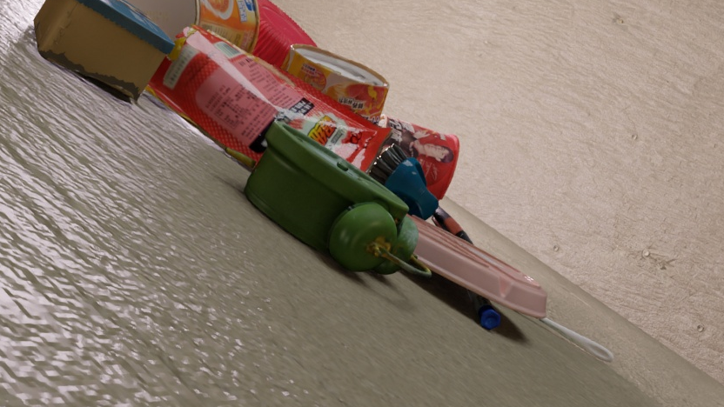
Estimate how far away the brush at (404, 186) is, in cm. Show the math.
Edge pixels: (377, 155), (435, 212)
Actual span across the line of sight ≈ 9.0 cm
Apparent span = √((435 − 377)² + (212 − 155)²) = 81 px
Focal length ≈ 800 px
Distance from the camera = focal length × actual span ÷ apparent span = 800 × 9.0 ÷ 81 = 88.9 cm
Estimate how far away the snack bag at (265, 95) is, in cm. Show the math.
Edge pixels: (165, 57), (365, 169)
Actual span across the line of sight ≈ 20.6 cm
Apparent span = √((365 − 165)² + (169 − 57)²) = 229 px
Distance from the camera = focal length × actual span ÷ apparent span = 800 × 20.6 ÷ 229 = 72.0 cm
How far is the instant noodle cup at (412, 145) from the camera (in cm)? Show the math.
Edge pixels: (379, 150), (455, 171)
Actual span across the line of sight ≈ 10.9 cm
Apparent span = √((455 − 379)² + (171 − 150)²) = 79 px
Distance from the camera = focal length × actual span ÷ apparent span = 800 × 10.9 ÷ 79 = 110.4 cm
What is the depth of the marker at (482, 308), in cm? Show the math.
Edge pixels: (475, 293), (488, 330)
Actual span across the line of sight ≈ 3.6 cm
Apparent span = √((488 − 475)² + (330 − 293)²) = 39 px
Distance from the camera = focal length × actual span ÷ apparent span = 800 × 3.6 ÷ 39 = 73.8 cm
